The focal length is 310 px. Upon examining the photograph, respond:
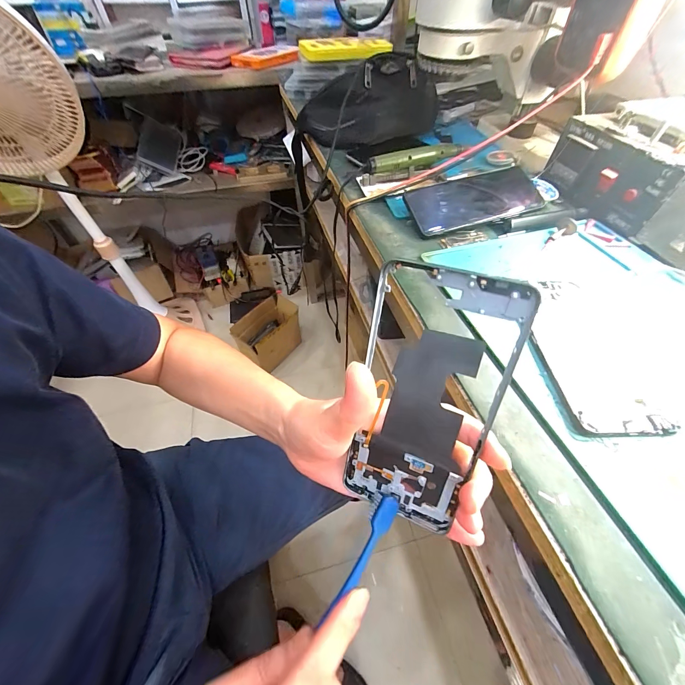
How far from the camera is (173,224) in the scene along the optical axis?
1498 millimetres

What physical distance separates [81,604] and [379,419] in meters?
0.276

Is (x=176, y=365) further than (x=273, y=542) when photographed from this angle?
No

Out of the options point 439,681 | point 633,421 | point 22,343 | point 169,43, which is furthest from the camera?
point 169,43

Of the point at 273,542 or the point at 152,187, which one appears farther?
the point at 152,187

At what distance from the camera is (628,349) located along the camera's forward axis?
0.266 m

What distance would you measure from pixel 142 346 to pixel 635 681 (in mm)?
411

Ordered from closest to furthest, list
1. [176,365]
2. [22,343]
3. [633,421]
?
1. [22,343]
2. [633,421]
3. [176,365]

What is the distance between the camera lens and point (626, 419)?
0.224 metres

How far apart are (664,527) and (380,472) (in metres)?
0.176

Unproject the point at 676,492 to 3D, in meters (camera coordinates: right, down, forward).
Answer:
(0.217, 0.097, 0.199)

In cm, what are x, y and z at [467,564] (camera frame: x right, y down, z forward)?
(12.5, 22.1, 30.6)

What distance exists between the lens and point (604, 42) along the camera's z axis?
0.308 m

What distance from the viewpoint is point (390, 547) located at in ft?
2.695

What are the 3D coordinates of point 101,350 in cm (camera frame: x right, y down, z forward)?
(-21.3, 0.8, 27.2)

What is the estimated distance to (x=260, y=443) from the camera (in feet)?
1.676

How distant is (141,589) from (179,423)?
2.982 ft

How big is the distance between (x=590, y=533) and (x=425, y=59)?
0.550m

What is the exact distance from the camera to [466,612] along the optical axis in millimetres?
718

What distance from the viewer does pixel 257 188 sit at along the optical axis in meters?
0.986

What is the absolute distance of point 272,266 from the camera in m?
1.290

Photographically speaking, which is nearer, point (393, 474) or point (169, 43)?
point (393, 474)

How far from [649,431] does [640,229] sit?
26.9 centimetres
